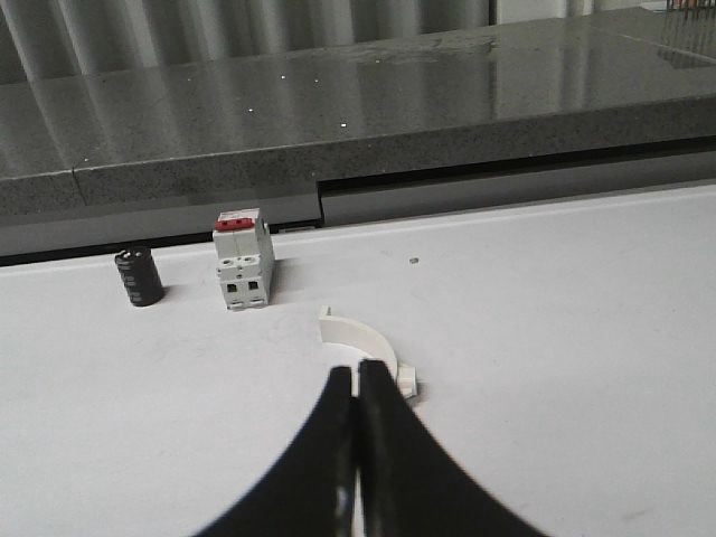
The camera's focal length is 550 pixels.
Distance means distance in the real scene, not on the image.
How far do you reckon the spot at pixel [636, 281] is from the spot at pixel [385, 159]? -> approx. 24.3 cm
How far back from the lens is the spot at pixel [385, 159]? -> approx. 53.5 cm
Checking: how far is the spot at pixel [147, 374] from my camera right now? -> approx. 40.4 cm
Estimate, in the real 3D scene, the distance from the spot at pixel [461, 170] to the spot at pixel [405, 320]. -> approx. 21.1 cm
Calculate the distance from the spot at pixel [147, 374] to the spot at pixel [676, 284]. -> approx. 40.5 cm
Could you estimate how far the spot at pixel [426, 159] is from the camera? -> approx. 53.6 cm
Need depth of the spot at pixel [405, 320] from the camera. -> approx. 42.7 cm
